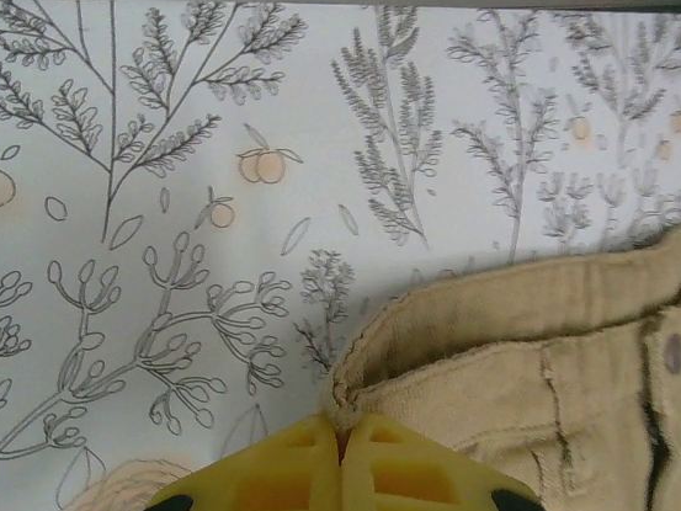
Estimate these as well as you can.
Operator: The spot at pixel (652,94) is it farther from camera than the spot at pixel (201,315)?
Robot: yes
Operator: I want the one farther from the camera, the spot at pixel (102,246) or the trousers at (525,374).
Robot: the trousers at (525,374)
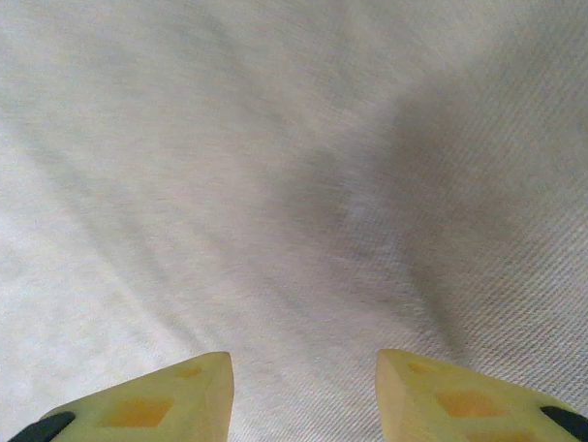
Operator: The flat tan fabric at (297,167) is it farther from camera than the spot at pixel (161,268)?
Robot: no
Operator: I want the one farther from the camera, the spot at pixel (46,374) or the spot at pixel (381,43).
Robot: the spot at pixel (46,374)
